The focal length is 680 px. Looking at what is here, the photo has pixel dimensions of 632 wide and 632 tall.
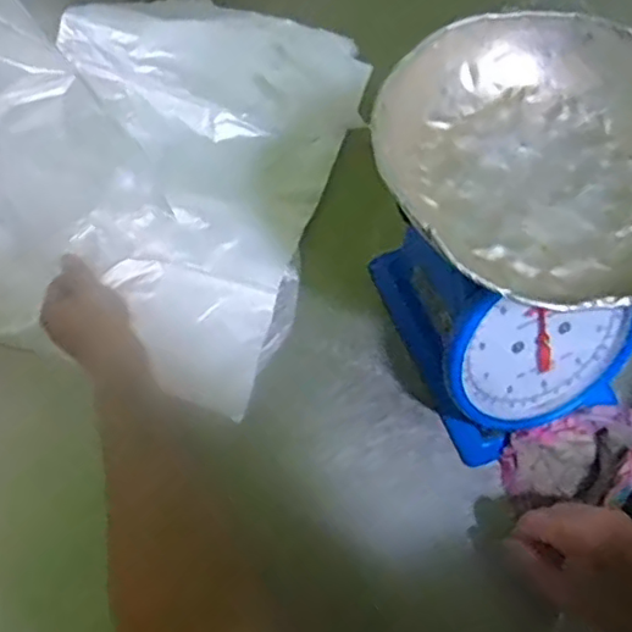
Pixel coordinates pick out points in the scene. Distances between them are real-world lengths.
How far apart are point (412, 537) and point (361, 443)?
0.348 ft

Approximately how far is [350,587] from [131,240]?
416mm

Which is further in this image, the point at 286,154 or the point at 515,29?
the point at 286,154

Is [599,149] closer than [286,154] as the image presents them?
Yes

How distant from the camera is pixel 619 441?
2.359 feet

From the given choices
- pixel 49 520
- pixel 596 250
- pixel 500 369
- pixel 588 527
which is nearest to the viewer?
pixel 596 250

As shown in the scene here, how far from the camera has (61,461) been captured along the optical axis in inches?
34.06

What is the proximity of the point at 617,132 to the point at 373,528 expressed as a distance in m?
0.444

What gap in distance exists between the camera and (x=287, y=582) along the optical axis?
0.684 metres

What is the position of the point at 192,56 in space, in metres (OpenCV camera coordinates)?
(-0.168, -0.349, 0.882)

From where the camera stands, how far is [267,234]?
82.5cm

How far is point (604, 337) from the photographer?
710mm

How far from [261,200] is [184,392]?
0.863 ft

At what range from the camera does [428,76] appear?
55.6cm

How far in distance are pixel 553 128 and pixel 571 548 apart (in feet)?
1.153

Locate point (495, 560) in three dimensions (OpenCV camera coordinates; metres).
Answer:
(0.176, 0.240, 0.706)

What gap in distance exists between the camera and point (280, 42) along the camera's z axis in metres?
0.927

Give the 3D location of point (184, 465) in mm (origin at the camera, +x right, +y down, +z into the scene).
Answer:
(-135, 152, 699)

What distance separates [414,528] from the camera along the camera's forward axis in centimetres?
72.4

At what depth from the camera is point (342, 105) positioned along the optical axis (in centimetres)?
86.6

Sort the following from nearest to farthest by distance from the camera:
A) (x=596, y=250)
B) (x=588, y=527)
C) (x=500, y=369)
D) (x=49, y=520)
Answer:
1. (x=596, y=250)
2. (x=588, y=527)
3. (x=500, y=369)
4. (x=49, y=520)

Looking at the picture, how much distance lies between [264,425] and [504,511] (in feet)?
0.859

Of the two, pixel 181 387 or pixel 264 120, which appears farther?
pixel 264 120
